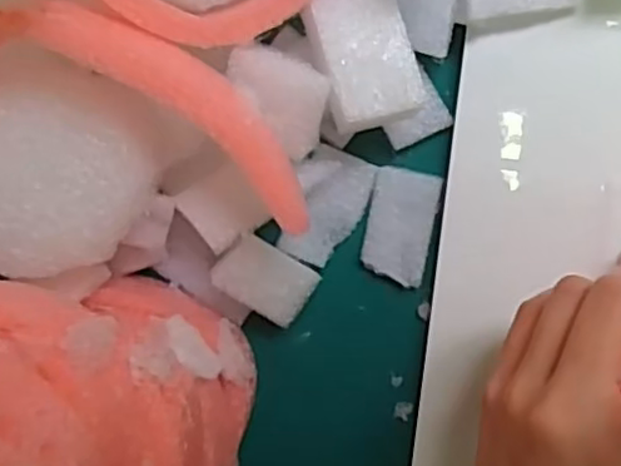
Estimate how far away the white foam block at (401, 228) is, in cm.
32.7
